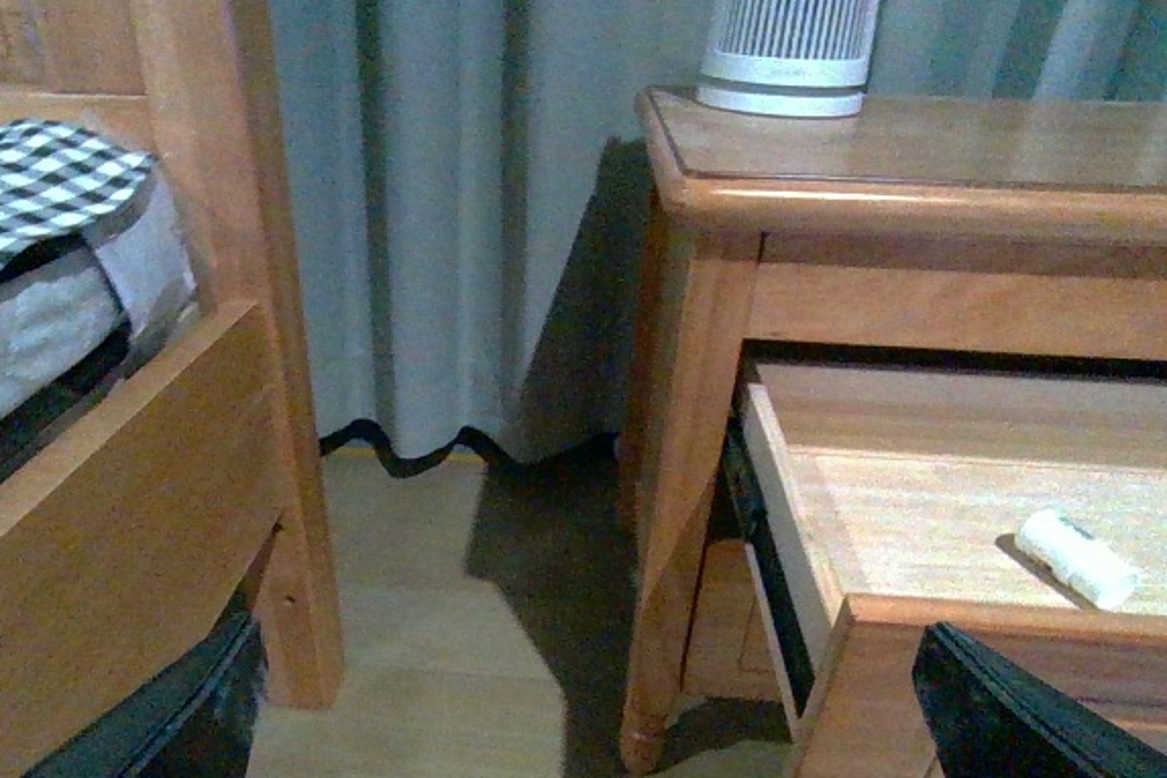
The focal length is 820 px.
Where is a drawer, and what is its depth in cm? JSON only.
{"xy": [882, 671], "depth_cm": 25.9}
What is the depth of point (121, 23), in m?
0.429
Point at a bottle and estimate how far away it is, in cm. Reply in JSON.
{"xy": [1080, 554], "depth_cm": 31.6}
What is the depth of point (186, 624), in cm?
46.5
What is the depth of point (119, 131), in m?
0.461
